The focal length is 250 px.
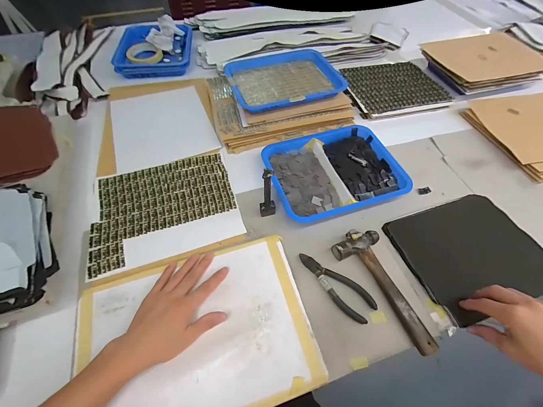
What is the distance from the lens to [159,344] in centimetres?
34.4

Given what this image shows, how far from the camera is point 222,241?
47.9cm

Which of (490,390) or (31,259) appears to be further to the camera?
(490,390)

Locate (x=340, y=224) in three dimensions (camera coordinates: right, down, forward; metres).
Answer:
(0.136, 0.043, 0.498)

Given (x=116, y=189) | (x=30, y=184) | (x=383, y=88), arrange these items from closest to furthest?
(x=30, y=184) < (x=116, y=189) < (x=383, y=88)

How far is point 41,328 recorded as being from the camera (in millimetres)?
378

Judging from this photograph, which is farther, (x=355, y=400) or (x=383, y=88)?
(x=355, y=400)

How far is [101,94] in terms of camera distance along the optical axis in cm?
70.1

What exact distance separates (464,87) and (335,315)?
733 millimetres

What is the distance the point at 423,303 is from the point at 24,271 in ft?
1.945

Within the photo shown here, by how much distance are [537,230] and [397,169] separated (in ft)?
0.967

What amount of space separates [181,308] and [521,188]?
75.0 centimetres

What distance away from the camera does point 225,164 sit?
0.584 meters

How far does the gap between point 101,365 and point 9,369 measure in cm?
15.8

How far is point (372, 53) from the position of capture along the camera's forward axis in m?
0.842

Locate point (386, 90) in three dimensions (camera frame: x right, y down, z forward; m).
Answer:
(0.327, -0.321, 0.720)

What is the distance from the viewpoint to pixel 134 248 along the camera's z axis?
1.525ft

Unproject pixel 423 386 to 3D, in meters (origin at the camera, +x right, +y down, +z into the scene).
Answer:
(0.610, 0.736, 1.008)

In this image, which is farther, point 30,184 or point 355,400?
point 355,400

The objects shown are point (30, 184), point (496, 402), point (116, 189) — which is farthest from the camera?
point (496, 402)

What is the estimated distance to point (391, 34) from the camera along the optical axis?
3.069 feet

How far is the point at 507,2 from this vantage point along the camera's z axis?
1.095 m

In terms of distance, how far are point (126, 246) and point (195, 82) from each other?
504 mm
